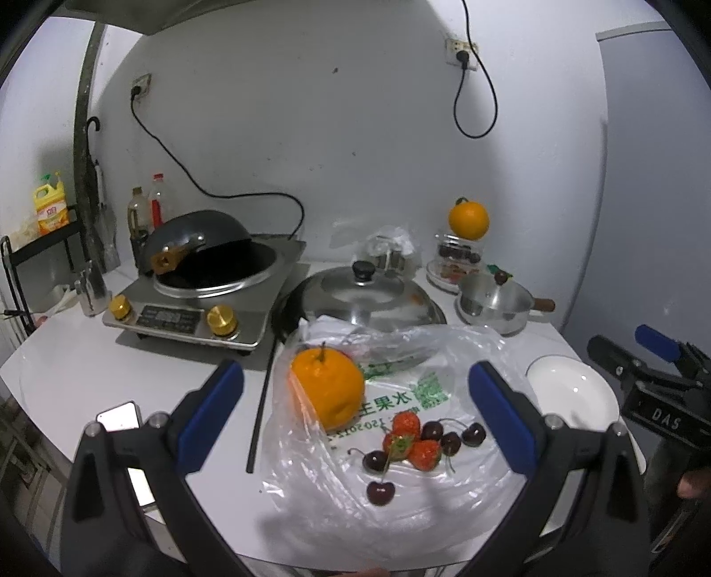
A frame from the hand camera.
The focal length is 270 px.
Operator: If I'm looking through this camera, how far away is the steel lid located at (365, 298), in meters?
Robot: 0.449 m
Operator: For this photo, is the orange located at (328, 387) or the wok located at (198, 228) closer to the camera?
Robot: The orange
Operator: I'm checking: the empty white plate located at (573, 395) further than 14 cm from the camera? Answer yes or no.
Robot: Yes
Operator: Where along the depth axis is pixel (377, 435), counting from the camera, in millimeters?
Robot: 284 mm
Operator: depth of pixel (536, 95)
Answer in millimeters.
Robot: 511 mm
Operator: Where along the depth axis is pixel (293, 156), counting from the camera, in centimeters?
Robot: 64.0 cm
